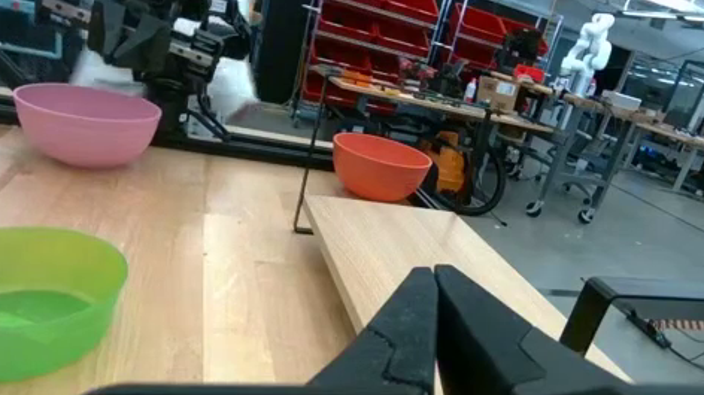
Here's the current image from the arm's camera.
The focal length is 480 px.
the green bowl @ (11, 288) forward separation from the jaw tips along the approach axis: 200 millimetres
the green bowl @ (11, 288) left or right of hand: left
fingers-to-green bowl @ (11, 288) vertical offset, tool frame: down 122 millimetres
